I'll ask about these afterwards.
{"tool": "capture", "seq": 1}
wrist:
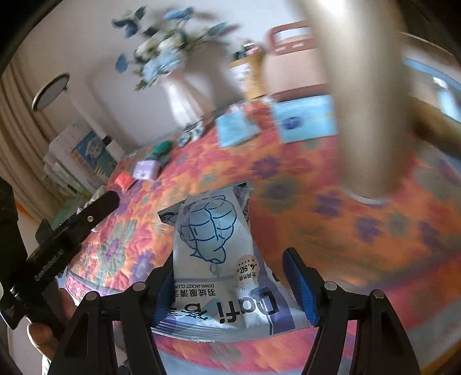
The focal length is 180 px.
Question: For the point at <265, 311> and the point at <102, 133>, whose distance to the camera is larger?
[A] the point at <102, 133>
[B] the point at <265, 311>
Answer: A

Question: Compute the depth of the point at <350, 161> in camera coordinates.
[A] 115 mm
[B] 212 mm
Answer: A

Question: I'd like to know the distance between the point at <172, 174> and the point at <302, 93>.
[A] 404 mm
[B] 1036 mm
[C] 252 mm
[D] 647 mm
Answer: C

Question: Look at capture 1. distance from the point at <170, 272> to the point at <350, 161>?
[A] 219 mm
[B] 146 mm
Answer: B

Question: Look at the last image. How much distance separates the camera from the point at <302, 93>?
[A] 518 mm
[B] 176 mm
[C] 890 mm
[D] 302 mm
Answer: B

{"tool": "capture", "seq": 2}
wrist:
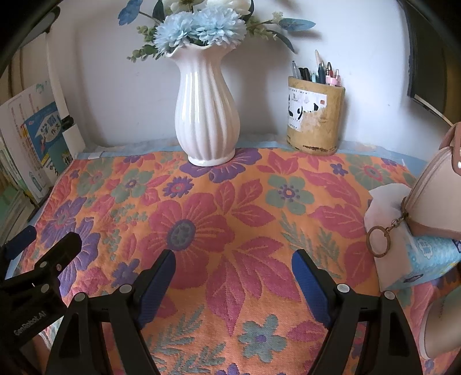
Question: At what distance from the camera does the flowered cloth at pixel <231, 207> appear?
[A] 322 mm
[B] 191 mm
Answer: B

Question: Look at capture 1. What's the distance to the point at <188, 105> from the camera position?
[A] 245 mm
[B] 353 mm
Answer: B

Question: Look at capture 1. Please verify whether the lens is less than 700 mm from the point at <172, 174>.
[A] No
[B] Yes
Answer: B

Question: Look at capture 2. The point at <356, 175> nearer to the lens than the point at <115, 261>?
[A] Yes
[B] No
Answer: B

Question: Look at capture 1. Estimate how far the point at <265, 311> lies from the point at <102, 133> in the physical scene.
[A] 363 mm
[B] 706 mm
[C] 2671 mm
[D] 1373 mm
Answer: B

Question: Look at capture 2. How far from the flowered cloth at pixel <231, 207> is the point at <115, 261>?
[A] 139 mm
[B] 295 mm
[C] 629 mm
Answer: A

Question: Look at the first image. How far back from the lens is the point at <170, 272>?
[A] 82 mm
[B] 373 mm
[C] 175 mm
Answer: A

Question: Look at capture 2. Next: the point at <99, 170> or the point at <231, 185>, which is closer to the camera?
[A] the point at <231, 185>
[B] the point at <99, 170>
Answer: A

